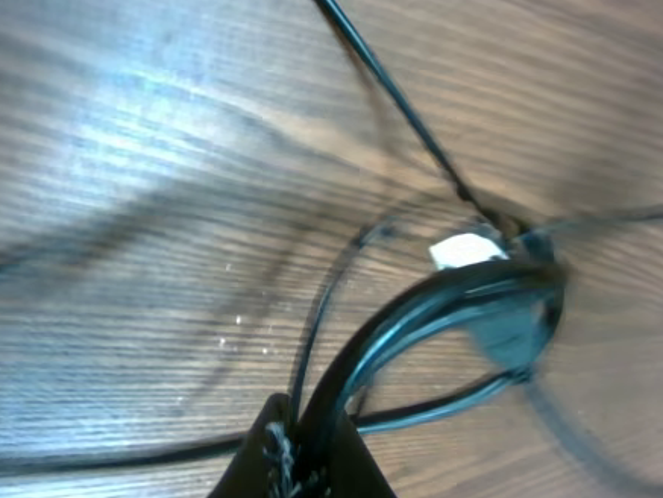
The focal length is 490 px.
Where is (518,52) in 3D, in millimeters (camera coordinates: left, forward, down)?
(-94, 250, -99)

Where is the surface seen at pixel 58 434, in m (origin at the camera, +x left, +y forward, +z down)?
(0.096, 0.168, 0.065)

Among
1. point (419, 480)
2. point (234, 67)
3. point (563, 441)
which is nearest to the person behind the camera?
point (234, 67)

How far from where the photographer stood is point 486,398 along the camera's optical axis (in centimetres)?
29.7

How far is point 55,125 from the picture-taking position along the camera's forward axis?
5.84 inches

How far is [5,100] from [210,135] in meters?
0.063

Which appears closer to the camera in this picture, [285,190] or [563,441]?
[285,190]

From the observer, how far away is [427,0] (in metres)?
0.214

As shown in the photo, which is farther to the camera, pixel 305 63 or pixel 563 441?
pixel 563 441

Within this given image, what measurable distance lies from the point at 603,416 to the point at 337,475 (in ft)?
1.283

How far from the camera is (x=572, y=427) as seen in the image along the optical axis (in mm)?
359

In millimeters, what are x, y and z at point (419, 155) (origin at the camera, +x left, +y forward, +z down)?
(-40, 230, -43)

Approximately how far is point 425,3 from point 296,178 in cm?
9.7

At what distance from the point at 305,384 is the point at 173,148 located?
0.118 m

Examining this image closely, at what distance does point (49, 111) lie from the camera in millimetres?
147

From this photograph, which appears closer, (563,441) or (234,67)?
(234,67)

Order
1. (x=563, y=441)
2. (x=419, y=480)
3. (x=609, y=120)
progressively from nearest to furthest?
(x=419, y=480), (x=609, y=120), (x=563, y=441)

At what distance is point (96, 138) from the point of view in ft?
0.510

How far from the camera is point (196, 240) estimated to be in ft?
0.594

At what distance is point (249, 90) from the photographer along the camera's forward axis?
0.180 metres

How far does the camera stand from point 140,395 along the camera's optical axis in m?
0.182

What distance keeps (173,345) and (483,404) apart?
0.195m

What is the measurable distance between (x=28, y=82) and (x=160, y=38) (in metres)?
0.043
